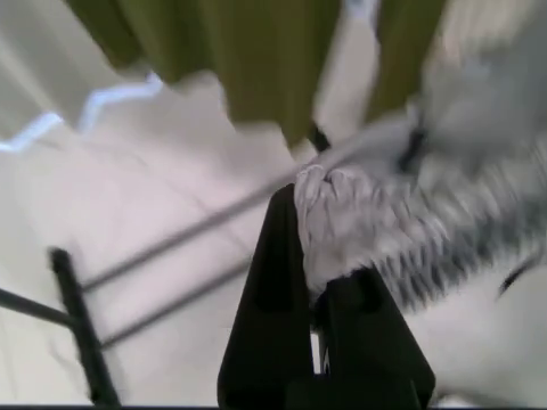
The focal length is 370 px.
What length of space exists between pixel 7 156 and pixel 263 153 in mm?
734

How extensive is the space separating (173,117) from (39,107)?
375 mm

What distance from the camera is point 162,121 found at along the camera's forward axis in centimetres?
108.8

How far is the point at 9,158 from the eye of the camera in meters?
1.040

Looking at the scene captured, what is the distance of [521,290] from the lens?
2.689 feet

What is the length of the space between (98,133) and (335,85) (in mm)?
724

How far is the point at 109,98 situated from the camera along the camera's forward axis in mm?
1131

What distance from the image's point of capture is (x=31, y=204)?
96.8 cm

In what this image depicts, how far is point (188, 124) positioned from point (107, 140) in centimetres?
23.6

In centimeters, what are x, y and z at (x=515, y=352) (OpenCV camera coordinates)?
(49.8, 30.4, 76.1)

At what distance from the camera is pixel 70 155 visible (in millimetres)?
1039

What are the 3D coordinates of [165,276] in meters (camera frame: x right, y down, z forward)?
(-0.255, 0.169, 0.869)

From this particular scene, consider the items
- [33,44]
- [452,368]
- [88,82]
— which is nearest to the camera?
[452,368]

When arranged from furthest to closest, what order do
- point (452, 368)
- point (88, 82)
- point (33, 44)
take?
1. point (88, 82)
2. point (33, 44)
3. point (452, 368)

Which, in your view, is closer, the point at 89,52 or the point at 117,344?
the point at 117,344

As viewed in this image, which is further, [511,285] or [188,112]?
[188,112]

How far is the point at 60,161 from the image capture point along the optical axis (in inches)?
40.59

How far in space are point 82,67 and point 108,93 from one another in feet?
0.356

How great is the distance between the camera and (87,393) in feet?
2.477

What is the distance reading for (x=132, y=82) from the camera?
3.598ft

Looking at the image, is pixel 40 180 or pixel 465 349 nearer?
pixel 465 349

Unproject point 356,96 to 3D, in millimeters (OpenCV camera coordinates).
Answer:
(249, -329, 1125)

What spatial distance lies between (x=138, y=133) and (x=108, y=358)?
1.990ft
